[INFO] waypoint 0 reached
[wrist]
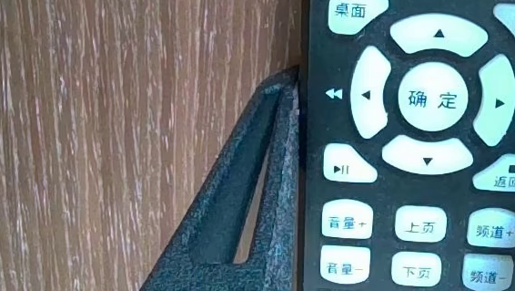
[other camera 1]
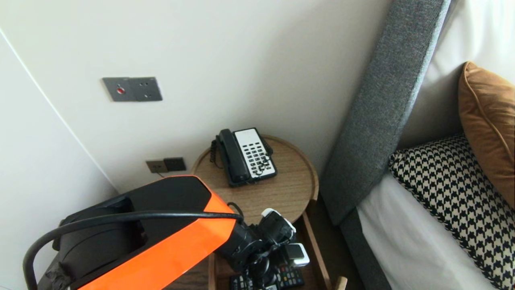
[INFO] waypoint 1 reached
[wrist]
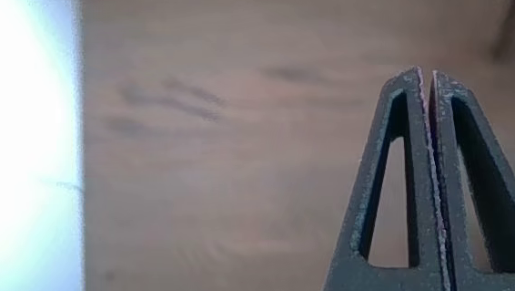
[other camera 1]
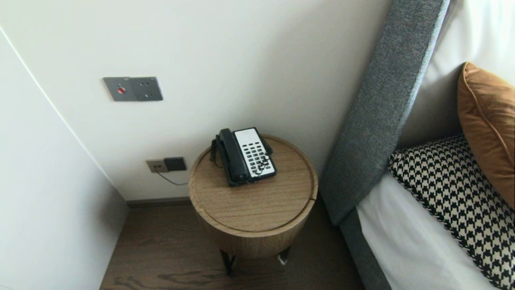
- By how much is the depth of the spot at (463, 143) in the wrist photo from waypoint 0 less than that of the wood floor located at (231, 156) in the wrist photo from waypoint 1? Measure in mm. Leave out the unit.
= 780
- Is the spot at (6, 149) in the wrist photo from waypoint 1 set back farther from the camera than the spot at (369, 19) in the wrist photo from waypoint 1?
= No.
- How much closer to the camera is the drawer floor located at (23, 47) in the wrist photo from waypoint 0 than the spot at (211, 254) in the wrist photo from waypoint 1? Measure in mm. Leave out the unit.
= 745
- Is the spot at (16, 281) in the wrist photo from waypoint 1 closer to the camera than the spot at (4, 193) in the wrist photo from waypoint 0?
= No.
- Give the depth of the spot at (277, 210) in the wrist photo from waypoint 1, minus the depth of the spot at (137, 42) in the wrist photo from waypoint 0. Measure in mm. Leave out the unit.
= 734
